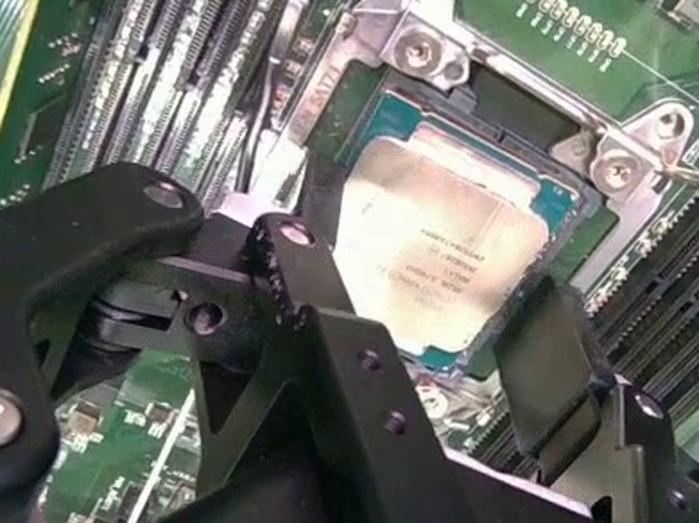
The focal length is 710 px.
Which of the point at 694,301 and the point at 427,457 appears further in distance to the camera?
the point at 694,301

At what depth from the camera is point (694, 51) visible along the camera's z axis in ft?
0.44

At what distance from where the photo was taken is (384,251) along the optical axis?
0.495 ft

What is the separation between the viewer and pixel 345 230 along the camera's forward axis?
149 mm

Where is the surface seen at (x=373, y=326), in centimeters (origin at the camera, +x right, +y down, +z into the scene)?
(0.3, 0.9, 9.4)

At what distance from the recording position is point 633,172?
0.14 metres

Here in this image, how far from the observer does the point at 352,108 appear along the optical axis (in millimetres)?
144

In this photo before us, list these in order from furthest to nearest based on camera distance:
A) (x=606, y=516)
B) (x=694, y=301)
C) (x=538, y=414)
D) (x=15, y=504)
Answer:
1. (x=694, y=301)
2. (x=538, y=414)
3. (x=606, y=516)
4. (x=15, y=504)

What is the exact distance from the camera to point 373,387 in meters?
0.08

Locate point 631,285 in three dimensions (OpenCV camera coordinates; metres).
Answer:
(0.064, 0.006, 0.159)

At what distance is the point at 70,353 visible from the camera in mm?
101

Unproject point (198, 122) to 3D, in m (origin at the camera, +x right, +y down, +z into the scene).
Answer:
(-0.031, -0.028, 0.147)

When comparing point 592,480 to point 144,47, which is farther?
point 144,47

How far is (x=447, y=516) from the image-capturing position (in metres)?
0.07

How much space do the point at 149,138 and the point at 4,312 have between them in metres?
0.08

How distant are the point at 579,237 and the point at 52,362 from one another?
0.11 m

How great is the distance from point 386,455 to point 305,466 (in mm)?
11

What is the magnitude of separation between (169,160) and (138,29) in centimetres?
2.6

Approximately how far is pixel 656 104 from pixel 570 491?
7.9cm

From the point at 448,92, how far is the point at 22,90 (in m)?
0.08

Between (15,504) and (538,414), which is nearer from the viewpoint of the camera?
(15,504)

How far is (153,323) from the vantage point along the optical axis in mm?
107

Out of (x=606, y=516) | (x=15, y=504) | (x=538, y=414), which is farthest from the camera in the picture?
(x=538, y=414)
